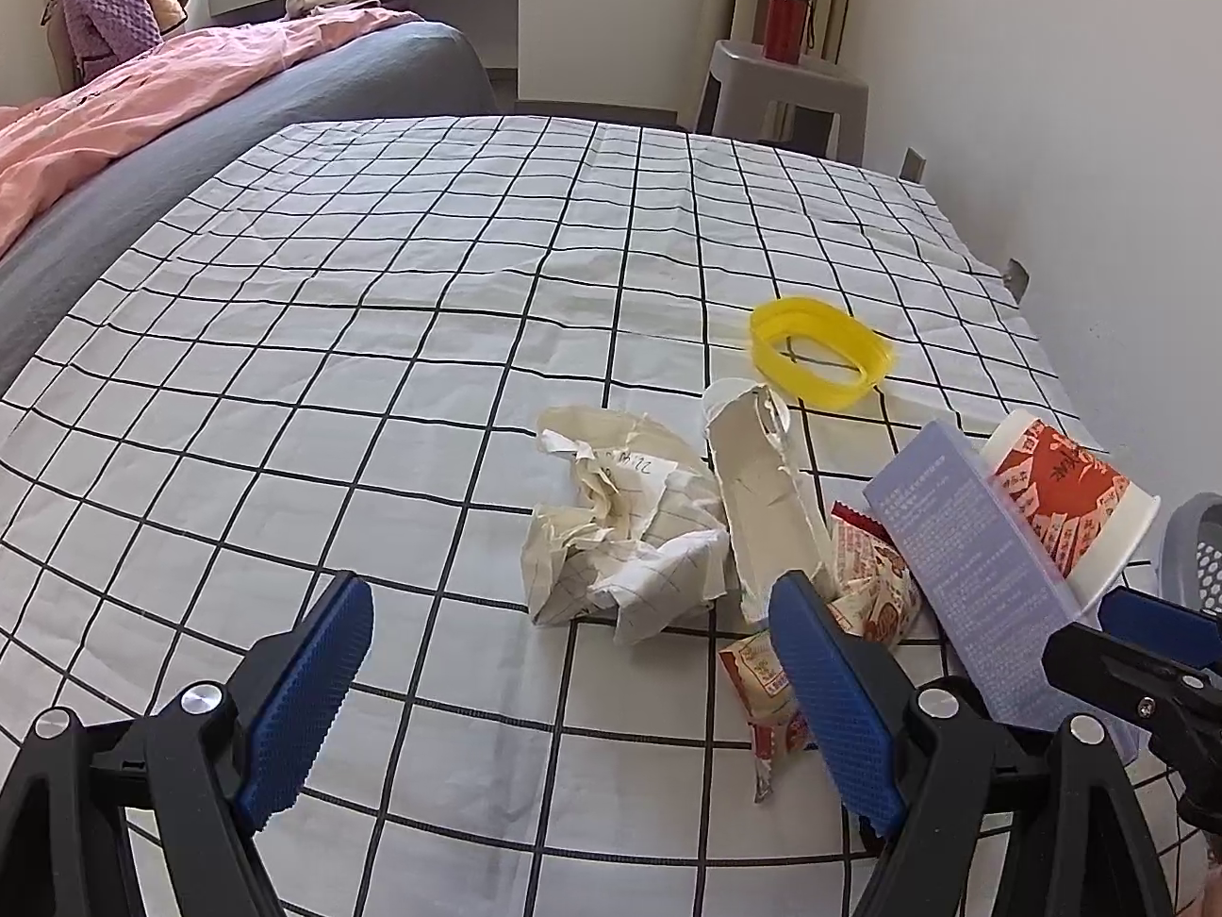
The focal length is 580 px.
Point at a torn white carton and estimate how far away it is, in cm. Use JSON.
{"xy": [617, 548], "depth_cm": 16.8}
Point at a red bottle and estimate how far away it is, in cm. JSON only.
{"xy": [790, 8], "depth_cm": 79.7}
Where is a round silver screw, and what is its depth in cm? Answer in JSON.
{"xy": [198, 697], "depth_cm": 6.6}
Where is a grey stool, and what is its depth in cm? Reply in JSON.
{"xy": [748, 80], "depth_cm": 84.3}
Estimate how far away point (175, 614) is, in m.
0.173
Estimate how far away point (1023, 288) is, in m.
0.701
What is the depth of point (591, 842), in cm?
13.6
